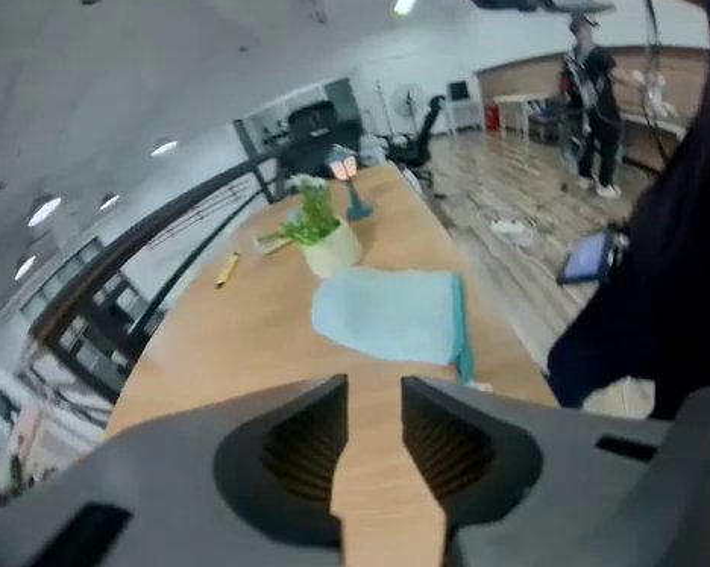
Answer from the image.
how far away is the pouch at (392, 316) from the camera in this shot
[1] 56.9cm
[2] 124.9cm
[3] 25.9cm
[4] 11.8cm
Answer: [3]
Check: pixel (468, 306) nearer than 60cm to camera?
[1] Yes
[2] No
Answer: [1]
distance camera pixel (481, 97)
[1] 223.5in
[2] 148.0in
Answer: [2]
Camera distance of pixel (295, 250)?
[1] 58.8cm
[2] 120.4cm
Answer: [1]
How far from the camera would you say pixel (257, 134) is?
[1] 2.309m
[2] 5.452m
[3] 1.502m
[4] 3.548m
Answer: [2]
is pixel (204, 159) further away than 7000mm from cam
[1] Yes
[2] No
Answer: [2]
